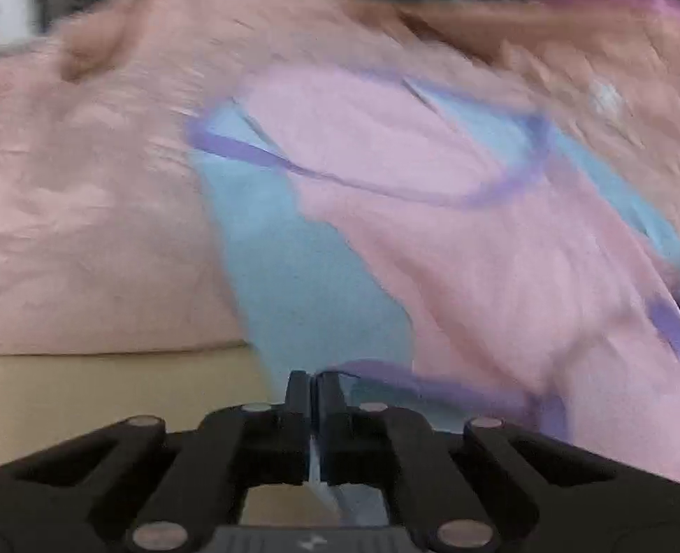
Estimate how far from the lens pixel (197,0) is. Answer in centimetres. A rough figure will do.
around 57 centimetres
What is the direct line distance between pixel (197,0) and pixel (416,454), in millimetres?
around 642 millimetres
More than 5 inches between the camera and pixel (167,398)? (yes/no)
yes
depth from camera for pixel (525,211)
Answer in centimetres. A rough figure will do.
around 31 centimetres
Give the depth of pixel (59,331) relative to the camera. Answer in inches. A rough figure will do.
around 8 inches
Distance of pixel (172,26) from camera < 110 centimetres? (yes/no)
yes
